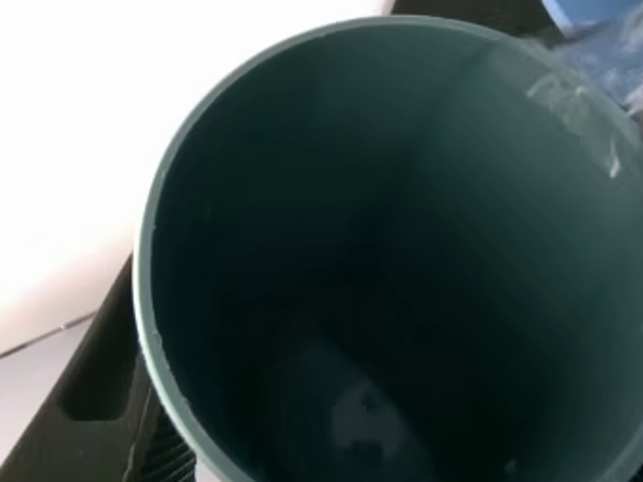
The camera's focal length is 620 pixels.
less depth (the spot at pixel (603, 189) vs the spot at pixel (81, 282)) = the spot at pixel (603, 189)
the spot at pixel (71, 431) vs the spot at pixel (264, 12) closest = the spot at pixel (71, 431)
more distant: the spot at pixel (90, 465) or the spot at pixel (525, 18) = the spot at pixel (525, 18)
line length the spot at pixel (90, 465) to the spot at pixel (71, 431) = 0.6 centimeters
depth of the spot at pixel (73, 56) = 29.8 centimeters
